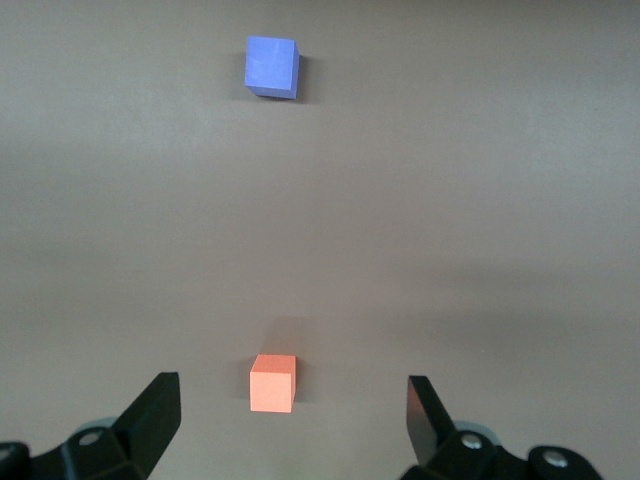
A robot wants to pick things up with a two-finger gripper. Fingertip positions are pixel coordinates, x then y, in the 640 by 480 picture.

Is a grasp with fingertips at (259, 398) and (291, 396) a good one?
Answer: No

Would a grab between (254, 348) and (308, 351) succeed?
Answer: No

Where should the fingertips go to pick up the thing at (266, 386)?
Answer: [[247, 380], [300, 382]]

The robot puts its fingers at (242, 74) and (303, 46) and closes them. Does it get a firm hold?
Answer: Yes

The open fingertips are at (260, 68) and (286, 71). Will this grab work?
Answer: No

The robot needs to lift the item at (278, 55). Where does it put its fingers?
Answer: [[243, 67], [303, 72]]

